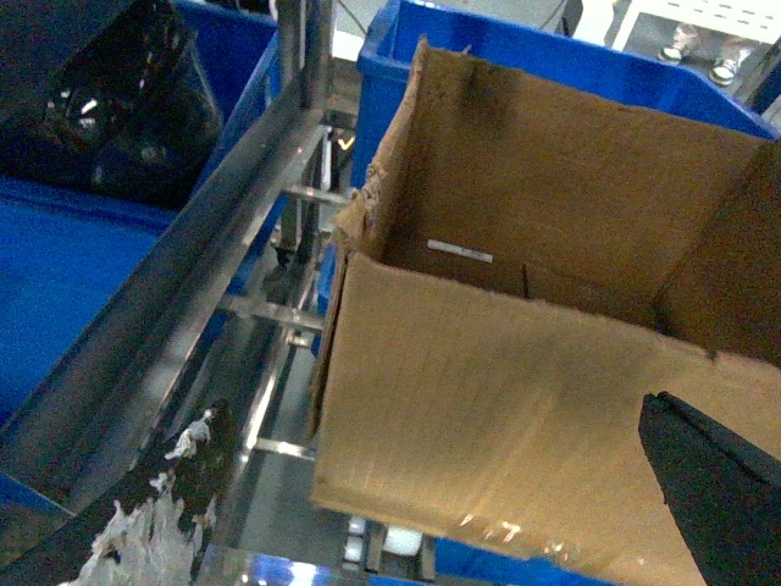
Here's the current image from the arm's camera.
Query: Suppose you drive the end effector forward by 30 cm. Would you still come up short of the small white label @ x=435, y=244? Write 1 for yes and 0 for no.
Result: 1
Query: Does the box @ x=478, y=405 appear on the left or right relative to the tool tip?
Result: That's right.
Query: What distance is the box @ x=478, y=405 from the camera at? Measure in cm.
Result: Looks like 21.1 cm.
